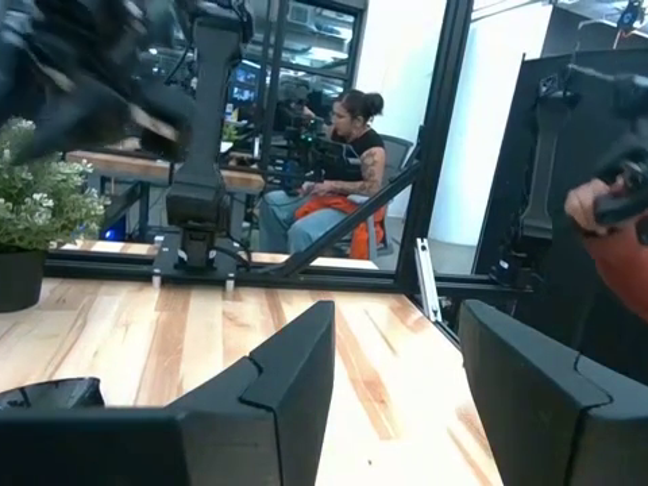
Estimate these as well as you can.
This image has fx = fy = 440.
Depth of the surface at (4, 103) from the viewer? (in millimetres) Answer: 312 millimetres
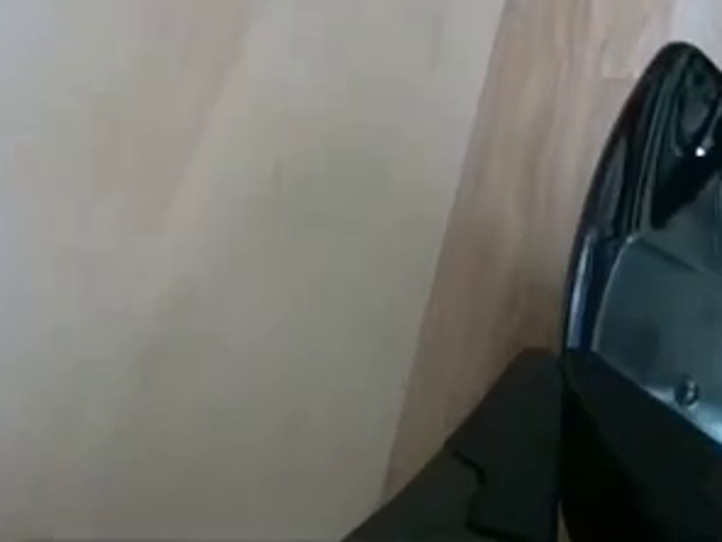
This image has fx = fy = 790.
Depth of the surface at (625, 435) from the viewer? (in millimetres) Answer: 75 millimetres
